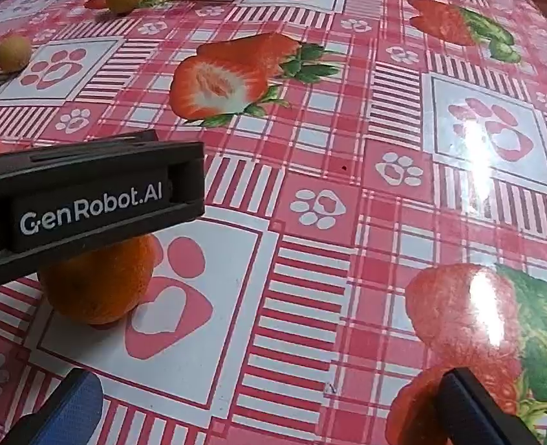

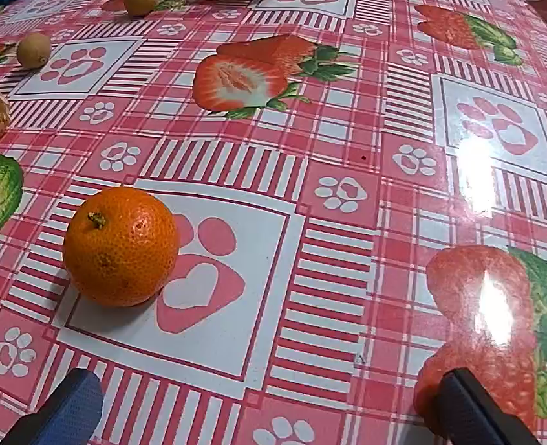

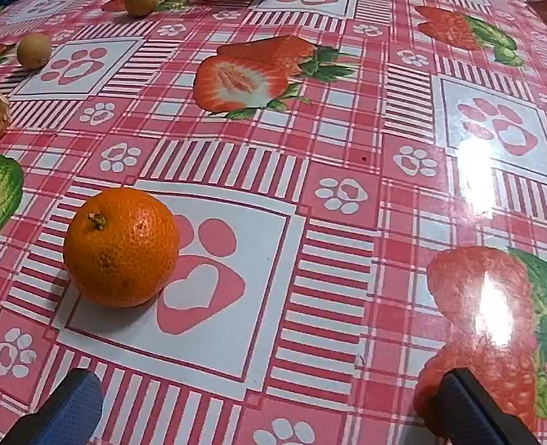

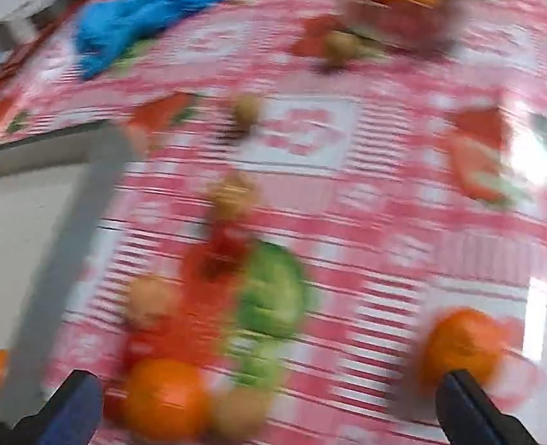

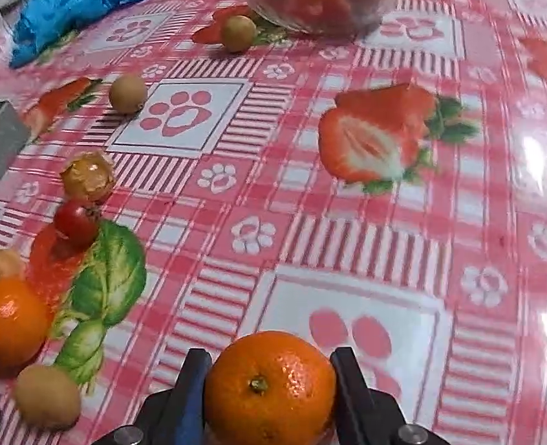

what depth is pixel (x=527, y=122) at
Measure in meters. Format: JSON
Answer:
{"result_m": 0.185}
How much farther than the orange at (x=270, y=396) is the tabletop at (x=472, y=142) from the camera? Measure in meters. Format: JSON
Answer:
{"result_m": 0.086}
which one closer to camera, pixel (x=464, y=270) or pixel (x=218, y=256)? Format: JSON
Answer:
{"result": "pixel (x=464, y=270)"}
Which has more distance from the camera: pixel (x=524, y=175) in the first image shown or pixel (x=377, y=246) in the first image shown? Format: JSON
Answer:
{"result": "pixel (x=524, y=175) in the first image shown"}
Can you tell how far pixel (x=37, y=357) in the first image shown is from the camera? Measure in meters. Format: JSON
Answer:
{"result_m": 0.111}
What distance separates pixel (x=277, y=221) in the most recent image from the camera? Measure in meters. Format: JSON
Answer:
{"result_m": 0.170}
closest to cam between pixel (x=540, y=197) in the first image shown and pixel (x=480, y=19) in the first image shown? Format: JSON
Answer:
{"result": "pixel (x=540, y=197) in the first image shown"}
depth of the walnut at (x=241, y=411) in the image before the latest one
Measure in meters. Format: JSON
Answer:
{"result_m": 0.144}
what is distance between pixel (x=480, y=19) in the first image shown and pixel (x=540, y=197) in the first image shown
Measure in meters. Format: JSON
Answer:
{"result_m": 0.186}
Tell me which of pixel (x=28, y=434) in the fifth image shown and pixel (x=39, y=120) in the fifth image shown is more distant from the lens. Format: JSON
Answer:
{"result": "pixel (x=39, y=120) in the fifth image shown"}
